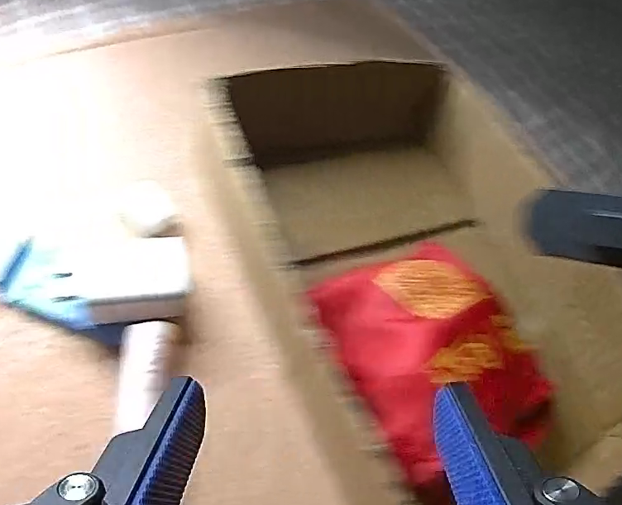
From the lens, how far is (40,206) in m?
0.255

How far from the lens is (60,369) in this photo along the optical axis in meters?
0.210

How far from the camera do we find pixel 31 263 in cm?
23.4

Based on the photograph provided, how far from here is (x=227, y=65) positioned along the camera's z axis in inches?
14.21

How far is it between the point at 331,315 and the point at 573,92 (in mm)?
448

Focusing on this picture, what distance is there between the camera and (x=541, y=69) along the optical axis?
19.80 inches

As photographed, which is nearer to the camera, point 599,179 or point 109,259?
point 109,259

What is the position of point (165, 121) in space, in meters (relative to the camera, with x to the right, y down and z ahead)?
(-0.095, -0.085, 0.313)

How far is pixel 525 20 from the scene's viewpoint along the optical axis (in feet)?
1.923

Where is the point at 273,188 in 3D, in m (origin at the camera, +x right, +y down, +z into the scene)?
(-0.022, -0.037, 0.291)

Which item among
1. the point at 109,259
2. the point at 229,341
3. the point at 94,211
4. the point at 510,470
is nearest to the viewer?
the point at 510,470

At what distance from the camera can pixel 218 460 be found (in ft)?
0.676

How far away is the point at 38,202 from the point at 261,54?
0.211m

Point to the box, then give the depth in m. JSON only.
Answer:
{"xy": [234, 178], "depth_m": 0.224}

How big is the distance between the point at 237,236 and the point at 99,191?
0.091 metres

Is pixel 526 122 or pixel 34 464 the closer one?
pixel 34 464

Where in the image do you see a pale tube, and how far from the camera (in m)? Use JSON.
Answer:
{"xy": [147, 359], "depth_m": 0.205}

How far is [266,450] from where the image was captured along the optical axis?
0.701ft

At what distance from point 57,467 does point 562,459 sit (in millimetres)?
251
